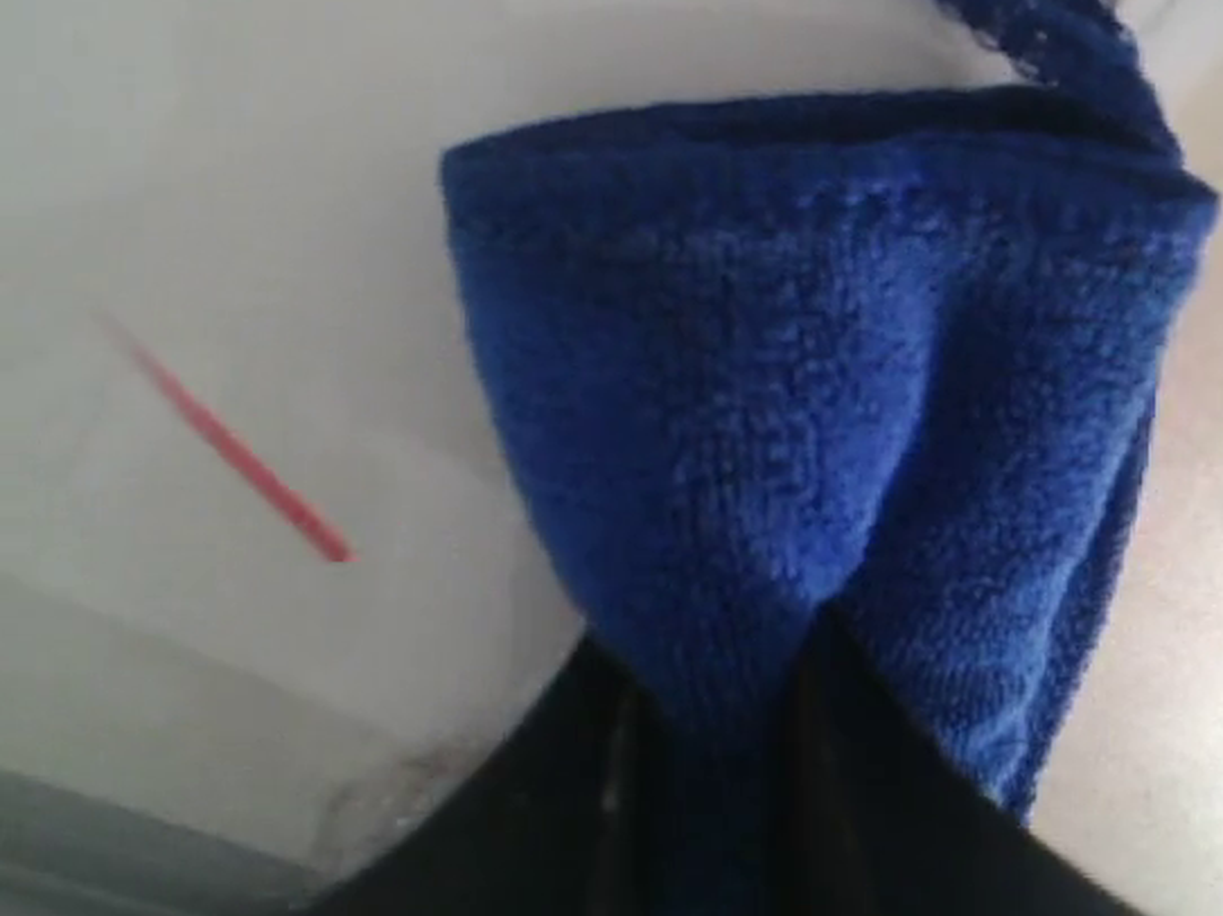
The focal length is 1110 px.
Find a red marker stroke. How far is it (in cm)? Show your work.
Location: (238, 456)
Endpoints: (104, 326), (346, 559)
Size in the image = √((346 − 104)² + (559 − 326)²) = 336 px
True size ≈ 3.7 cm
Distance from the camera = focal length × true size / size in the image = 1110 × 3.7 / 336 = 12.2 cm
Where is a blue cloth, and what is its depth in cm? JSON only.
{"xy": [836, 398], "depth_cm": 8.8}
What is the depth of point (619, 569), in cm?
9.0
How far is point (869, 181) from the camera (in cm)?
8.6
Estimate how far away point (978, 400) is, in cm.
9.9
